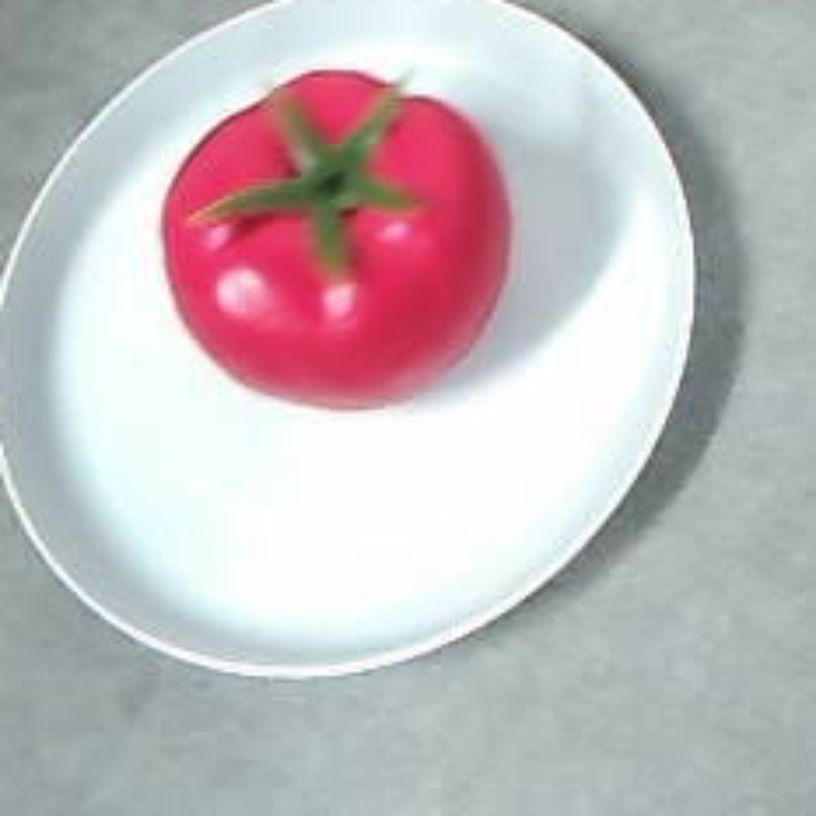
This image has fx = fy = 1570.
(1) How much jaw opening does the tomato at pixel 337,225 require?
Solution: I'd put it at 7.9 cm.
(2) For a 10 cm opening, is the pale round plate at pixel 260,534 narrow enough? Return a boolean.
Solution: false
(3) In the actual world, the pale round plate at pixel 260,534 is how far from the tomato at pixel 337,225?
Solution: Roughly 8.6 cm.
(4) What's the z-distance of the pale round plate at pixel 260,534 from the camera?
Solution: 39.1 cm from the camera.
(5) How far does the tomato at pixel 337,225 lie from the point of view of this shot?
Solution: The tomato at pixel 337,225 sits about 35.2 cm away.
